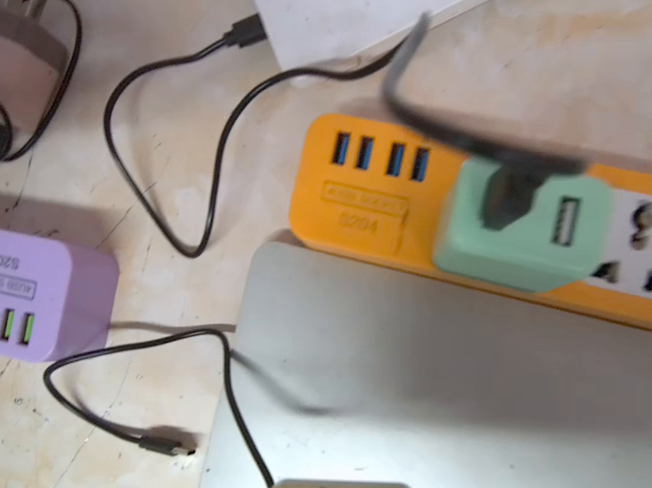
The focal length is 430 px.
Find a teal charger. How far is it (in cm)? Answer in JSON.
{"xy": [545, 250], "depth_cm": 11.4}
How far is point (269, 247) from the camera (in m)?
0.189
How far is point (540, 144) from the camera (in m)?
0.192
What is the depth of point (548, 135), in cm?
19.2
